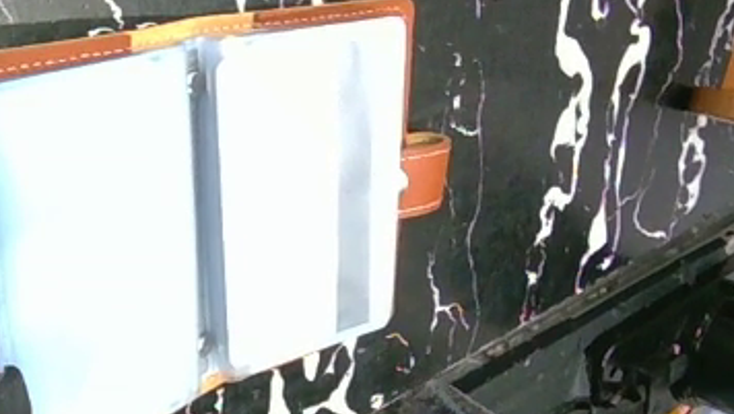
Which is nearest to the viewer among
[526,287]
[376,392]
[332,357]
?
[332,357]

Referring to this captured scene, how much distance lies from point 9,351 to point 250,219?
7.4 centimetres

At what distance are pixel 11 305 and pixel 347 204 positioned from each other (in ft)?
0.340

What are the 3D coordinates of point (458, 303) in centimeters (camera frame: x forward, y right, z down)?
(33.6, 3.3, 3.6)

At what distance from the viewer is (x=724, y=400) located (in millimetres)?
470

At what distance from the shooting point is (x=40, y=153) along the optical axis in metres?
0.178

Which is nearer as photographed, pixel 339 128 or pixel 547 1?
pixel 339 128

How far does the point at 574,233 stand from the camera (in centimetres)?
38.4

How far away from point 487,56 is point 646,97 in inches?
4.42

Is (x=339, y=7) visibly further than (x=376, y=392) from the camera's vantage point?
No

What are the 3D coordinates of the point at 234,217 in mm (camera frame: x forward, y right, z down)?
(229, -35, 3)

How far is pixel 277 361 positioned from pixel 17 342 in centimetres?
8.8

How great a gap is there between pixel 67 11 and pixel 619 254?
0.960 feet

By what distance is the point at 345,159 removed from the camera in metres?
0.249

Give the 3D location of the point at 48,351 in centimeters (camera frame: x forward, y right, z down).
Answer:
(19.0, -7.1, 3.2)

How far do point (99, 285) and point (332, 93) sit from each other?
0.265ft

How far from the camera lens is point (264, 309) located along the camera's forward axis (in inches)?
9.63

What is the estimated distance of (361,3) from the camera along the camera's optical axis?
25.3 cm

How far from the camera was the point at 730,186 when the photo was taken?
1.584 ft

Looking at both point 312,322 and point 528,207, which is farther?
point 528,207

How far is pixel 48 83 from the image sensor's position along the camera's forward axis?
17.7 cm

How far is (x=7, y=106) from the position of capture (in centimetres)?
16.9

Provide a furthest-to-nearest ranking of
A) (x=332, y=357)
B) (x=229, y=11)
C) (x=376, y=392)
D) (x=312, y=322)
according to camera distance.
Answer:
(x=376, y=392), (x=332, y=357), (x=312, y=322), (x=229, y=11)
